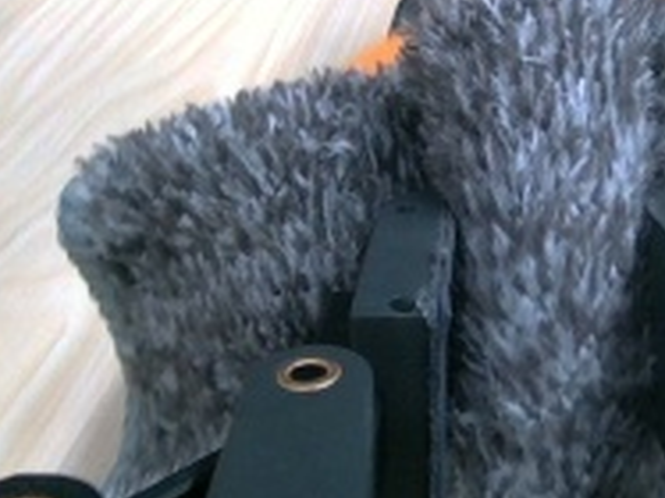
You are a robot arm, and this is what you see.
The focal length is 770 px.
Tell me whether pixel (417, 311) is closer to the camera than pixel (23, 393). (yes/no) yes
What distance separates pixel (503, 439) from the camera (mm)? 88
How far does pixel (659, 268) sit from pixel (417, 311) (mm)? 33
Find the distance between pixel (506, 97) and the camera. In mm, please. 94
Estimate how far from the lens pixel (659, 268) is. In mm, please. 87
